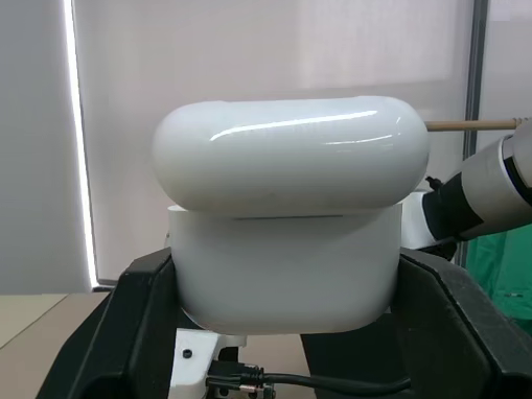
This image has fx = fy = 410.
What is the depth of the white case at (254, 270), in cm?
8.9
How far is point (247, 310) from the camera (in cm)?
9.0
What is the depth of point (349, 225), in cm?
8.4
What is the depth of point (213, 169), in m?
0.07
